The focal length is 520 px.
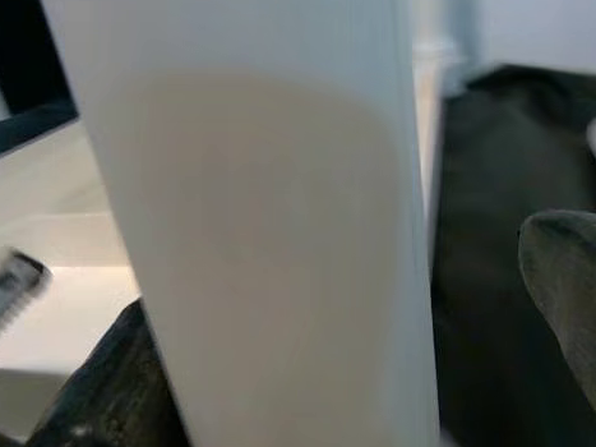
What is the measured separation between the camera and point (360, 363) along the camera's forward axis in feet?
0.203

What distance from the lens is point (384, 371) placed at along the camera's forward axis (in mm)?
62

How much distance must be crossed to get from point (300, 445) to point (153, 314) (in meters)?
0.024

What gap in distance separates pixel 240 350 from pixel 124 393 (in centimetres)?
1.4

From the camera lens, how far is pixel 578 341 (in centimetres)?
7.1

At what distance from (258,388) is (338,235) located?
0.85 inches

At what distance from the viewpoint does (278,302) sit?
0.060 meters

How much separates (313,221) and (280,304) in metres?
0.011

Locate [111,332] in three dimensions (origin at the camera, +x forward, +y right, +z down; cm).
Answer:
(7.3, -2.5, 1.5)

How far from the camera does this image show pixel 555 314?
0.258ft

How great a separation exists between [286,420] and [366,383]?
0.011m

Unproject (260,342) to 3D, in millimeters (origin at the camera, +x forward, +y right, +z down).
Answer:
(61, -4, 14)

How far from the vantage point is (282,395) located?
63 mm

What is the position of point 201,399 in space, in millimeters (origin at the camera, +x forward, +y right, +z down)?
(63, -11, 21)

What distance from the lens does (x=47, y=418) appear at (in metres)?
0.065

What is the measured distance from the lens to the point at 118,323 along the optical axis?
74 millimetres

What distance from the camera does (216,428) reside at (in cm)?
6.5
